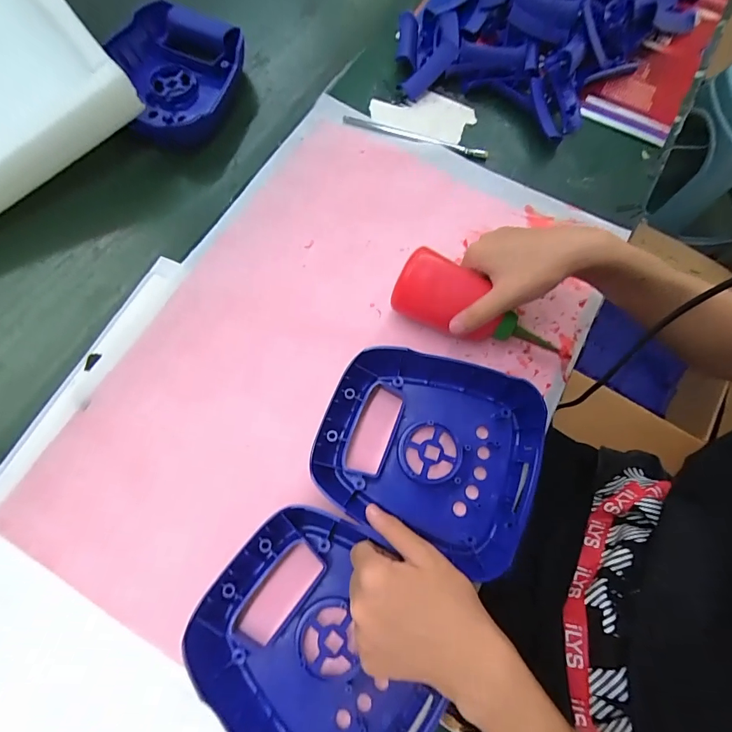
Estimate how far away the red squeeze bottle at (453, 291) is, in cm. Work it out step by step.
Opposite edges: (400, 274), (560, 354)
Actual size ~ 16.9 cm
Apparent size = sqrt((560 - 400)**2 + (354 - 274)**2) = 179 px
Focal length ~ 410 px
Depth = focal length * actual size / apparent size = 410 * 16.9 / 179 = 38.7 cm
